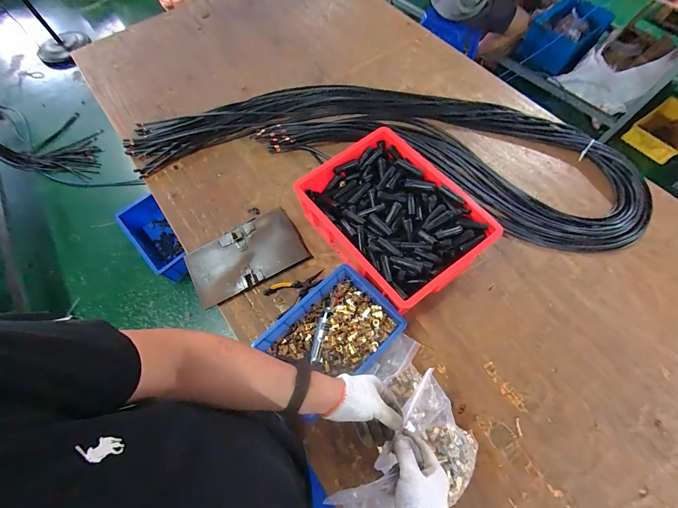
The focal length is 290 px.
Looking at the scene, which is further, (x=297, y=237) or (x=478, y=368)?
(x=297, y=237)

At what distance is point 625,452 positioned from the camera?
0.61 m

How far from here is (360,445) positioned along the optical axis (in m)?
0.62

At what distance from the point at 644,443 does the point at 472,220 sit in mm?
589

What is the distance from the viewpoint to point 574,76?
1.94m

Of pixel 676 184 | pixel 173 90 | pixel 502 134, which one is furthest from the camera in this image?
pixel 676 184

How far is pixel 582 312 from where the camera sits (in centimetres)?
72.4

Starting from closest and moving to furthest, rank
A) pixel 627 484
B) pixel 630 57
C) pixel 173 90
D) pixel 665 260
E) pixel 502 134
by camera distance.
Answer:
pixel 627 484
pixel 665 260
pixel 502 134
pixel 173 90
pixel 630 57

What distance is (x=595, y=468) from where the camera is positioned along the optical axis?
0.60 metres

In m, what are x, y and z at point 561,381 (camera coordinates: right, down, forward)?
(0.509, 0.292, 0.671)

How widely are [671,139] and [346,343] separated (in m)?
2.61

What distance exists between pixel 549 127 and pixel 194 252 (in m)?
1.14

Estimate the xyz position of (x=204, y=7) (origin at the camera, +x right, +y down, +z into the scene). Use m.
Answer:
(-0.579, -1.056, 1.253)

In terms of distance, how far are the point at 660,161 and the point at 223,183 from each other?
250.5cm

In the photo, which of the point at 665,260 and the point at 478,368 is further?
the point at 665,260

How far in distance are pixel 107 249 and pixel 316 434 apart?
5.484 ft

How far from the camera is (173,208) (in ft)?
2.98

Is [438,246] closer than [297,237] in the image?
Yes

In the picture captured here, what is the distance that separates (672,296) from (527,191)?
1.378 ft

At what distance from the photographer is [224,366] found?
39.7 centimetres

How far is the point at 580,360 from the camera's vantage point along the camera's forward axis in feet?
2.25

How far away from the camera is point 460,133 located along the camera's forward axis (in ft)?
3.19

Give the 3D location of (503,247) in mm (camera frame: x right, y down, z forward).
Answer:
(452, -18, 805)
